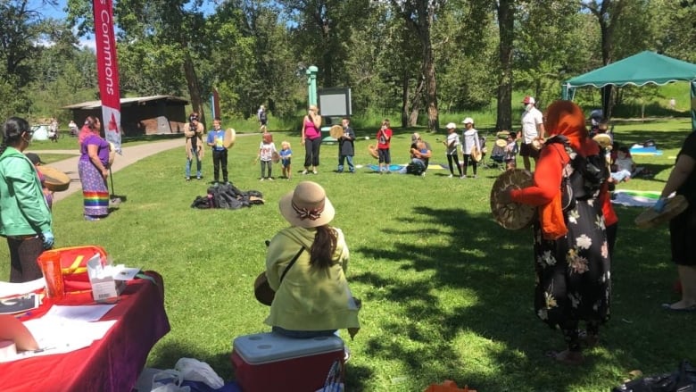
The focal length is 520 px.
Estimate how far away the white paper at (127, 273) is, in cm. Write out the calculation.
Edge pixels: (112, 267), (140, 270)
True span ~ 16.6 cm
Apparent span = sqrt((140 - 112)**2 + (270 - 267)**2) = 28 px
Distance from the camera = focal length * true span / apparent span = 520 * 16.6 / 28 = 308.3 cm
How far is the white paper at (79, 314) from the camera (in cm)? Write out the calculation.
Edge pixels: (45, 314), (107, 312)
True span ~ 32.7 cm
Apparent span = sqrt((107 - 45)**2 + (314 - 312)**2) = 62 px
Distance from the camera = focal length * true span / apparent span = 520 * 32.7 / 62 = 274.3 cm
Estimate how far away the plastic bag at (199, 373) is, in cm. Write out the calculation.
Edge pixels: (174, 366), (223, 380)
True span ~ 30.9 cm
Apparent span = sqrt((223 - 174)**2 + (380 - 366)**2) = 51 px
Distance from the camera = focal length * true span / apparent span = 520 * 30.9 / 51 = 315.1 cm
